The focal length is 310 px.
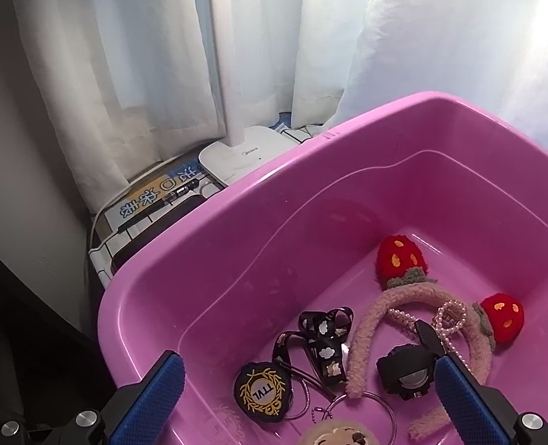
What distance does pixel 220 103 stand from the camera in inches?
17.14

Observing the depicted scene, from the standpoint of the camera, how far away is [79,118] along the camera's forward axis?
0.34 meters

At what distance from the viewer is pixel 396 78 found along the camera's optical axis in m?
0.29

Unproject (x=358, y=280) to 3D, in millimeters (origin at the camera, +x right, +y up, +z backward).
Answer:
(92, -63, -332)

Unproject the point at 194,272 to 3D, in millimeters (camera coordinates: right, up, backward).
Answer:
(-45, -27, -171)

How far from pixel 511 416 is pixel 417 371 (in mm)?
179

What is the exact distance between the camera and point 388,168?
272 millimetres

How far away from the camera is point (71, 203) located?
429mm

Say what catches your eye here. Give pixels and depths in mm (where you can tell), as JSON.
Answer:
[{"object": "black patterned ribbon", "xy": [325, 338], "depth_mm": 274}, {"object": "pink plastic tub", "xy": [412, 109], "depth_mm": 245}, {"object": "printed box", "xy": [157, 201], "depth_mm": 447}, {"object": "pearl bracelet", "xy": [450, 318]}, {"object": "black watch", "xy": [405, 371], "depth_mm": 215}, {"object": "metal ring", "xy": [388, 408]}]

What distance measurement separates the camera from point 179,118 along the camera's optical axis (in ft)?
1.46

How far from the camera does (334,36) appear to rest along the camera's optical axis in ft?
1.29

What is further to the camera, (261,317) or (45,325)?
(45,325)

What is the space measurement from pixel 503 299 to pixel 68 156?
1.827 ft

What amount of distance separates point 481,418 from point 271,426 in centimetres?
23.0

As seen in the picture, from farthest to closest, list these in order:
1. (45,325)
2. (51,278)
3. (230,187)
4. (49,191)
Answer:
(45,325), (51,278), (49,191), (230,187)

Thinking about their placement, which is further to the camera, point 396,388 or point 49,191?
point 49,191

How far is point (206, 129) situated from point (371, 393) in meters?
0.42

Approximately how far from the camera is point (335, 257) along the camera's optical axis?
0.968 feet
